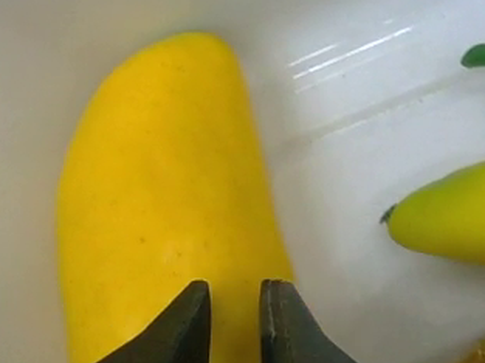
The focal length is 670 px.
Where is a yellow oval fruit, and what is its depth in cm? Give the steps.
Position in the image: (163, 188)
Opposite edges: (61, 281), (285, 252)
Apparent span = sqrt((285 - 61)^2 + (281 - 252)^2) = 226 px
True span: about 5.7 cm
Depth = focal length * true span / apparent span = 670 * 5.7 / 226 = 16.9 cm
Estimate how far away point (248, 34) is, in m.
0.19
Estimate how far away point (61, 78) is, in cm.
17.0
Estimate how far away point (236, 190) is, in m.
0.17
